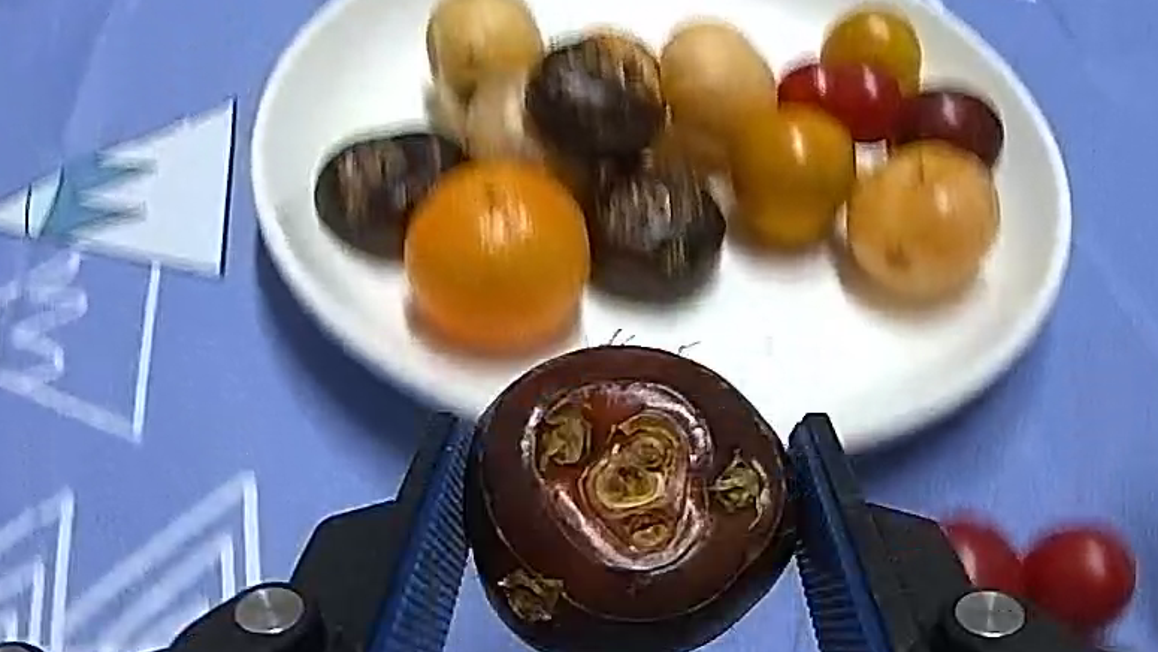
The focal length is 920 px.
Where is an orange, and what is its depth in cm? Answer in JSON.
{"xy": [499, 235], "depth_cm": 22.2}
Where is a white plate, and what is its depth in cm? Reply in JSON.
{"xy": [782, 331], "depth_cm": 25.5}
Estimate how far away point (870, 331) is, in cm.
25.6
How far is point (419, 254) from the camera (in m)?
0.23
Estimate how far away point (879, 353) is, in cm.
24.9
